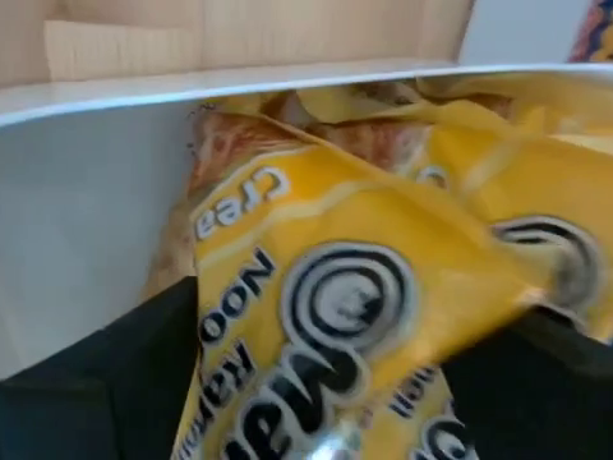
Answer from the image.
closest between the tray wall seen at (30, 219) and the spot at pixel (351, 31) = the tray wall seen at (30, 219)
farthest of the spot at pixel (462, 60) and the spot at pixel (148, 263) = the spot at pixel (462, 60)
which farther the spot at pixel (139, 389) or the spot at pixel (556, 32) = the spot at pixel (556, 32)
